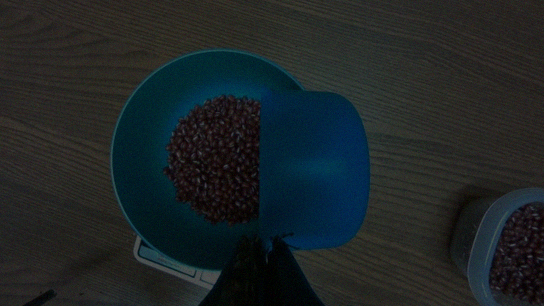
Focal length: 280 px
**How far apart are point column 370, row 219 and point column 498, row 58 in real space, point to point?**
222mm.

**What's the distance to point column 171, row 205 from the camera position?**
255mm.

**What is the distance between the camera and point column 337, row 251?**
303mm.

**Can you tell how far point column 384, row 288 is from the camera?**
300mm.

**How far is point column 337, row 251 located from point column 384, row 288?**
65mm.

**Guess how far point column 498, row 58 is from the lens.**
294mm.

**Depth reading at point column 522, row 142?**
293mm.

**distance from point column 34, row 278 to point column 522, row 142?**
569mm.

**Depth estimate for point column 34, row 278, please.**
320mm.

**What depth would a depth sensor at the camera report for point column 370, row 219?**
301mm.

